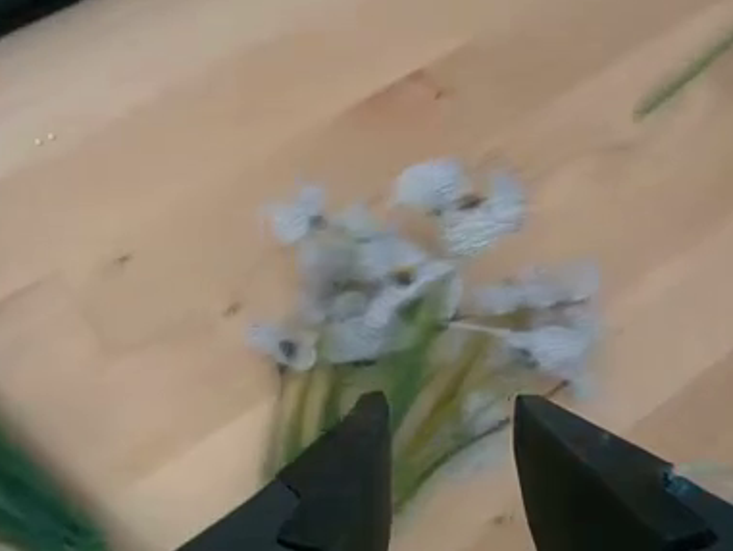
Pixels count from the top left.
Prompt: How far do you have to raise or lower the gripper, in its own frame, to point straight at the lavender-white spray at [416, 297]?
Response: Down 2.9 centimeters

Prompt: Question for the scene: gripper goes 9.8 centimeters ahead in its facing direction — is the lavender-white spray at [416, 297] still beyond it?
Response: Yes

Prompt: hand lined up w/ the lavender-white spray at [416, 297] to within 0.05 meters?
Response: Yes

